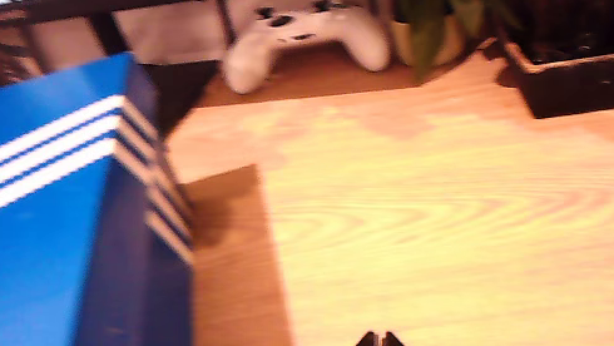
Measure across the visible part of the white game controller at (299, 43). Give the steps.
Physical size ≈ 15.0 cm
Opposite edges: (225, 56), (381, 29)
Size in pixels = √((381 − 225)² + (56 − 29)²) = 158 px
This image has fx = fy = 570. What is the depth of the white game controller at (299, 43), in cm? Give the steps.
Depth = focal length × physical size / size in pixels = 570 × 15.0 / 158 = 54.1 cm
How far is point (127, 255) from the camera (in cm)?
22.9
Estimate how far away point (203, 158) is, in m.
0.466
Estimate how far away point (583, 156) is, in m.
0.377
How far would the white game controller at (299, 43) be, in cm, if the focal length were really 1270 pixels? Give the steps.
Depth = focal length × physical size / size in pixels = 1270 × 15.0 / 158 = 120.6 cm
